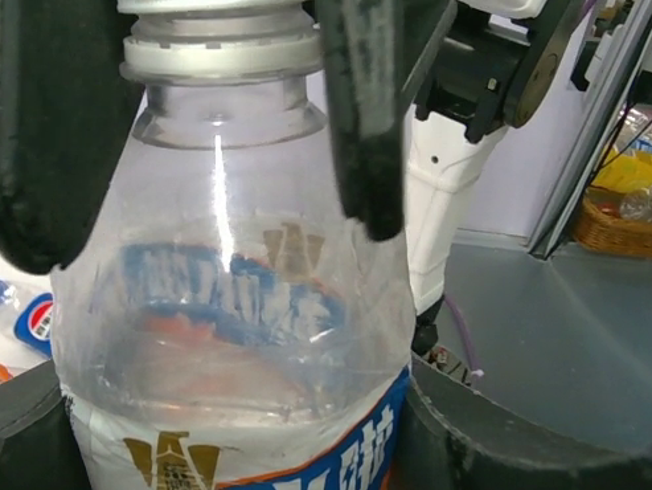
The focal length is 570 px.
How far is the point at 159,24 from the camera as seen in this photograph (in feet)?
0.249

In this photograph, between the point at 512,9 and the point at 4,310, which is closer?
the point at 512,9

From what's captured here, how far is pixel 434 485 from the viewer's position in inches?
3.05

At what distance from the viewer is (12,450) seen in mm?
67

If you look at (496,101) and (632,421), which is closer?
(496,101)

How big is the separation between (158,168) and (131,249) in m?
0.012

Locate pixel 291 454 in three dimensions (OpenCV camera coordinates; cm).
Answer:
(-0.5, 3.0, 8.1)

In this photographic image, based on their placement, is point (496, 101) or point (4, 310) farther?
point (4, 310)

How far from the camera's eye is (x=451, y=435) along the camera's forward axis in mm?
76

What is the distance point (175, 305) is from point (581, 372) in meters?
0.750

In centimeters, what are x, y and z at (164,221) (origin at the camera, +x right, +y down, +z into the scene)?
(-2.3, -0.3, 7.9)

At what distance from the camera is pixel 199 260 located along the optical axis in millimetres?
78

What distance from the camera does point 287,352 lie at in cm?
8.0

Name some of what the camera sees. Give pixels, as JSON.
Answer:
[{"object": "clear Pepsi bottle", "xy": [29, 318]}, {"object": "upright clear bottle", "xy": [234, 334]}]

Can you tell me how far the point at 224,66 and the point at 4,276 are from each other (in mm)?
768

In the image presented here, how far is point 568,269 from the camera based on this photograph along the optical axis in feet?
2.911

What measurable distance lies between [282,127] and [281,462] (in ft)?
0.158

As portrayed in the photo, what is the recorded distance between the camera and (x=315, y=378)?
81 mm
